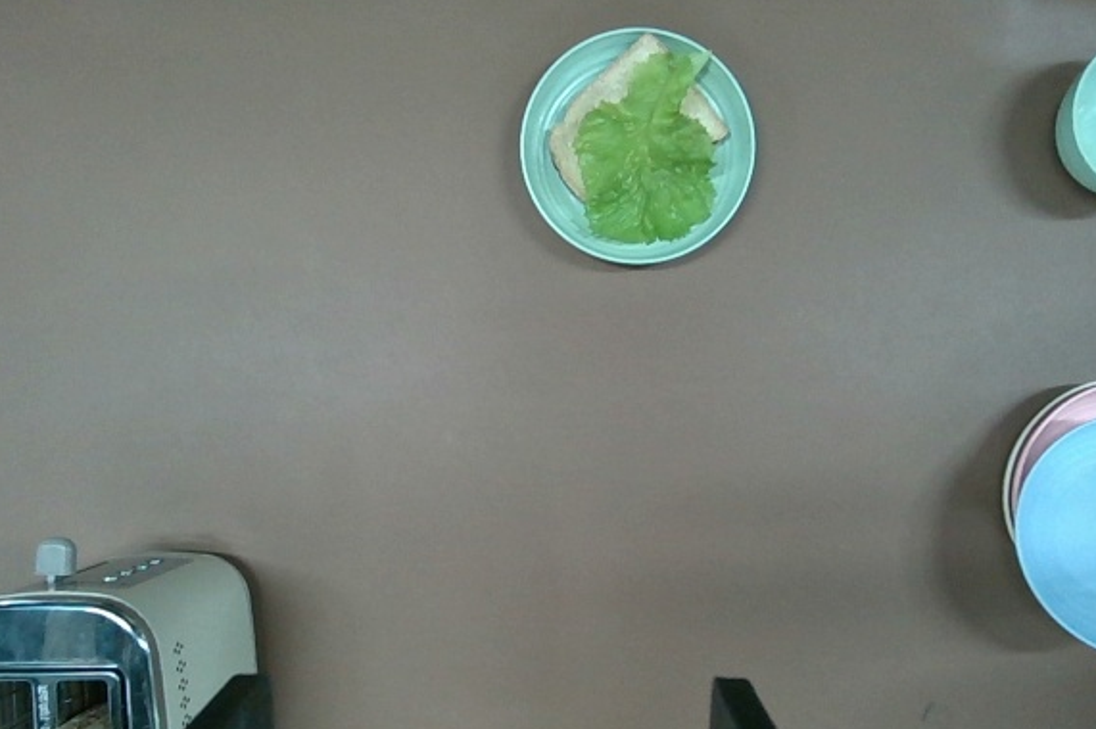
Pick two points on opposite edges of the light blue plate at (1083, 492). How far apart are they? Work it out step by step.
True size ~ 18.1 cm
Edge pixels: (1081, 426), (1081, 639)
Size in the image = 639 - 426 = 213 px
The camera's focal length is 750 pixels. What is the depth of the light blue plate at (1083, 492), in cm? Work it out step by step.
Distance = focal length * true size / size in the image = 750 * 18.1 / 213 = 63.7 cm
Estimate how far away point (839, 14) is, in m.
0.65
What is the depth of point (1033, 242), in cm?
65.2
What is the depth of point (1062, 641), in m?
0.66
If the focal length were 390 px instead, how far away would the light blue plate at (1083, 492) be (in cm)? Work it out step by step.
Distance = focal length * true size / size in the image = 390 * 18.1 / 213 = 33.1 cm
